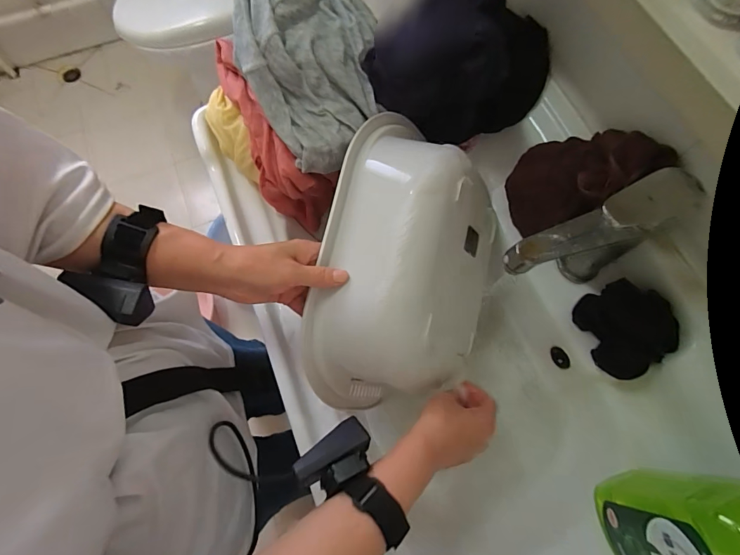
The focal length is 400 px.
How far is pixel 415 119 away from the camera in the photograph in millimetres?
501

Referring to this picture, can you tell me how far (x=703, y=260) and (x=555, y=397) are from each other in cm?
23.0

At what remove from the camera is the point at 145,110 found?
1547 millimetres

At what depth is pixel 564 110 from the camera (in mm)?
509

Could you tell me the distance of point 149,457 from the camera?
298mm

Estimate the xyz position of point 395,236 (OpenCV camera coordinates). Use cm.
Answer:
(2.4, -3.9, 37.8)

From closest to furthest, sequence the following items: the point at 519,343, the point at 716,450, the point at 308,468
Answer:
the point at 308,468 < the point at 716,450 < the point at 519,343

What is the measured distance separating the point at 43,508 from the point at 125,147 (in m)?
1.704

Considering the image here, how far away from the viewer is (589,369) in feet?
1.542

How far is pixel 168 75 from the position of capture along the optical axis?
1.504 metres

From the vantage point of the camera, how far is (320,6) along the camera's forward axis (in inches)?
16.74

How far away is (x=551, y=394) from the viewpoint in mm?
520

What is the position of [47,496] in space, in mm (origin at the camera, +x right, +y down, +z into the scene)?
(-167, 113, 205)

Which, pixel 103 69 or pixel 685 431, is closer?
pixel 685 431

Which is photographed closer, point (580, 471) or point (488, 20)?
point (488, 20)

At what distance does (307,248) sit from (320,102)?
0.171 m

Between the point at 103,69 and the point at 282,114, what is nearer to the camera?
the point at 282,114

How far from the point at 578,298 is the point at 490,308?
0.407 feet

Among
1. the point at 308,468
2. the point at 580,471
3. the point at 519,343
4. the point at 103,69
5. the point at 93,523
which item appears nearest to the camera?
the point at 93,523

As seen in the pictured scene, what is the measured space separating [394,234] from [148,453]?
0.888ft

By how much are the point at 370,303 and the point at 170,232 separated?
0.190 meters

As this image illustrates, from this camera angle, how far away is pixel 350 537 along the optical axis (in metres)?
0.290

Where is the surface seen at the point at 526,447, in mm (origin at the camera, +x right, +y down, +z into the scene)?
(203, 222, 514)
